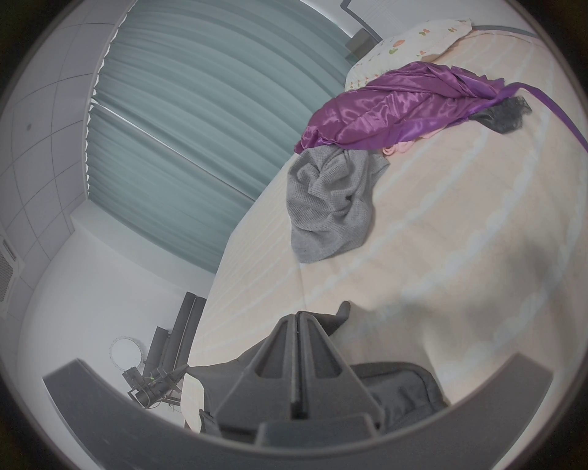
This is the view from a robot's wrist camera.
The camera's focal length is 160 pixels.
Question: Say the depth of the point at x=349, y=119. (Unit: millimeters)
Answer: 225 mm

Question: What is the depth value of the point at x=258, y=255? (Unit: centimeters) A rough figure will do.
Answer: 54 cm

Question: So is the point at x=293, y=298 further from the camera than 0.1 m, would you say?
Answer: Yes

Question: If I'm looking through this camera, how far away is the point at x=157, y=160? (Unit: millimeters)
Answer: 1284 mm

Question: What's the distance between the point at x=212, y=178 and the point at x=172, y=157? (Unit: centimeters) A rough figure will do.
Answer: 50 cm

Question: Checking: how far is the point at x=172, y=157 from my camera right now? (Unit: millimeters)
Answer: 1298 mm

